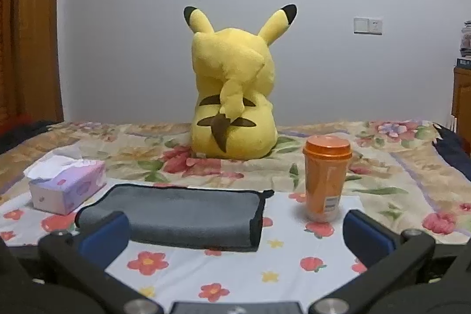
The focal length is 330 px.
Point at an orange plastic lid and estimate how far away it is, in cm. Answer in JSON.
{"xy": [327, 147], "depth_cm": 48.9}
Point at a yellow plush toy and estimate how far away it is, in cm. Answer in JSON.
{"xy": [232, 62], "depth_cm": 79.9}
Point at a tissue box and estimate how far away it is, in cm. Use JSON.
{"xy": [60, 194], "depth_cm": 51.0}
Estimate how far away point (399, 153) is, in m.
0.894
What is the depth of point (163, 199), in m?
0.586
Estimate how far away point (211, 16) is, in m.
1.774
